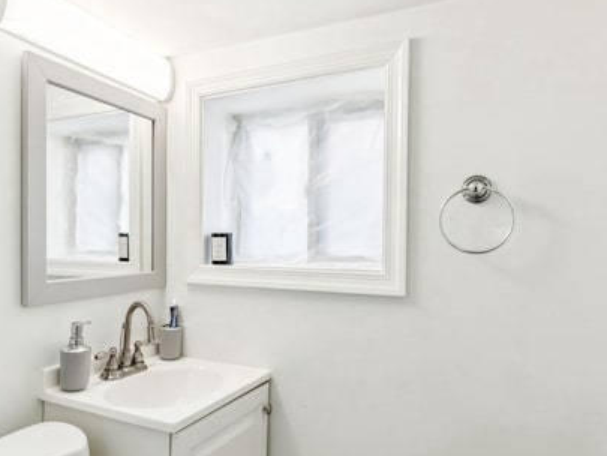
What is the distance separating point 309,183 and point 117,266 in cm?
84

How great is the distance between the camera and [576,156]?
1345 mm

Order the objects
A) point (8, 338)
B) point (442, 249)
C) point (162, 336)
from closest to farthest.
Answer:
1. point (8, 338)
2. point (442, 249)
3. point (162, 336)

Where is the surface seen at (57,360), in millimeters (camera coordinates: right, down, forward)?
(-808, 435, 1350)

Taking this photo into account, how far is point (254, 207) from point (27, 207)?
35.8 inches

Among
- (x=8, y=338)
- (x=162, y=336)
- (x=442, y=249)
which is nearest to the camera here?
(x=8, y=338)

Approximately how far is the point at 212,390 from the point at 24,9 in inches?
53.2

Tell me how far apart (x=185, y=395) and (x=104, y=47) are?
51.3 inches

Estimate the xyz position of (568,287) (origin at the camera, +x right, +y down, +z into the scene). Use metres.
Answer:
(0.75, 0.17, 1.33)

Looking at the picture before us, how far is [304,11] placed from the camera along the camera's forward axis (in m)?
1.53

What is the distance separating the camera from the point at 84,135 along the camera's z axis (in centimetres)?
151

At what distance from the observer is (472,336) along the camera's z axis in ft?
4.62

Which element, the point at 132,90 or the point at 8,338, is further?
the point at 132,90

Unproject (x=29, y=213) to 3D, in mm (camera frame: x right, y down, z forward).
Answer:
(-826, -43, 1252)

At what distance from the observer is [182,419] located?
1.15 meters

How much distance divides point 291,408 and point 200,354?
1.44ft

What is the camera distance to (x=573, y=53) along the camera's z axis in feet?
4.47

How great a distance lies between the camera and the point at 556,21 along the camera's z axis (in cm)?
138

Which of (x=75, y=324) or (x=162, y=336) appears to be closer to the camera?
(x=75, y=324)

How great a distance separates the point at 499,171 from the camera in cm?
141

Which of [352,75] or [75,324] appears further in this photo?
[352,75]

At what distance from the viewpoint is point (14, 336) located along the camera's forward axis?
1216 mm

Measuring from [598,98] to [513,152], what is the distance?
24cm
